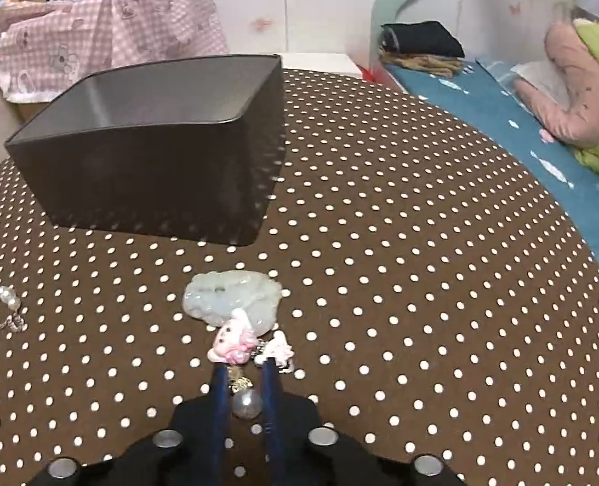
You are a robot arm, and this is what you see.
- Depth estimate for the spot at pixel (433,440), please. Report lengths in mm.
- It's 109 mm away.
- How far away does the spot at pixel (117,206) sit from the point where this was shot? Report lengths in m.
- Maybe 0.161 m.
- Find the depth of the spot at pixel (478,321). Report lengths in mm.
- Looks like 146 mm.
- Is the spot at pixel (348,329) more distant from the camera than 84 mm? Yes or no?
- yes
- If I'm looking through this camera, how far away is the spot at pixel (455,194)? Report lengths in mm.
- I'd estimate 208 mm.
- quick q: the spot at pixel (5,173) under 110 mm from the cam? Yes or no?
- no
